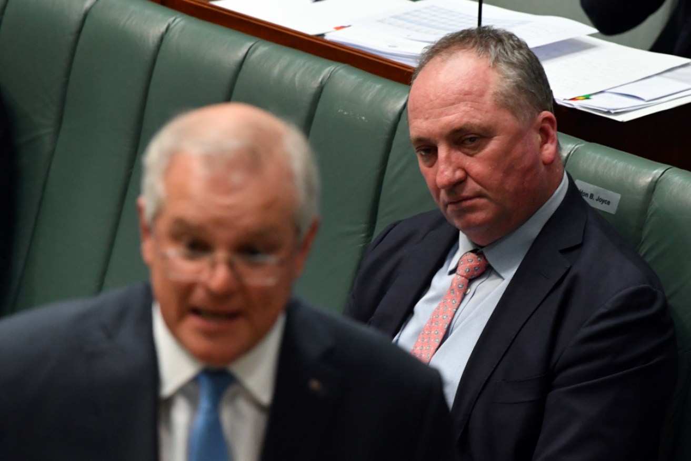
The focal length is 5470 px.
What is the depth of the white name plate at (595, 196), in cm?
569.8
